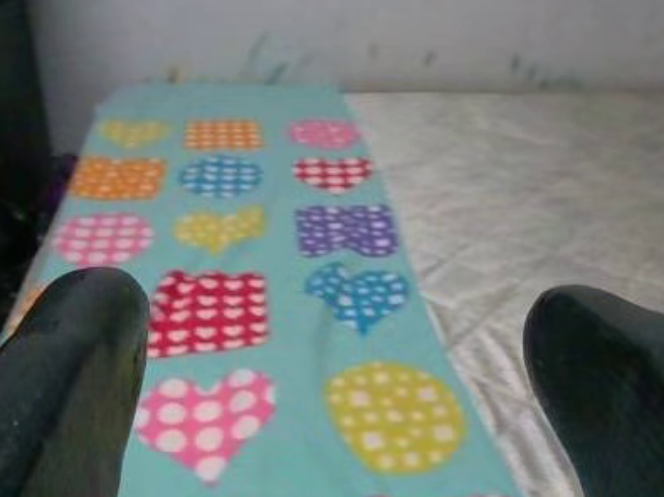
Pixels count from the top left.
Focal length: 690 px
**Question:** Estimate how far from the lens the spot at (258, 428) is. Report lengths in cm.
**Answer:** It's 59 cm away.

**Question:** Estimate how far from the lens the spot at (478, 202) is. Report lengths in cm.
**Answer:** I'd say 102 cm.

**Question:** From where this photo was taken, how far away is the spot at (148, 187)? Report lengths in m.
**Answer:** I'd estimate 0.99 m.

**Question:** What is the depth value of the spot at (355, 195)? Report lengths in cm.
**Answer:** Looks like 101 cm.

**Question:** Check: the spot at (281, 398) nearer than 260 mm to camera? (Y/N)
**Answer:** N

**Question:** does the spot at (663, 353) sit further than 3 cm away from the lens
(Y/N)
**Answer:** Y

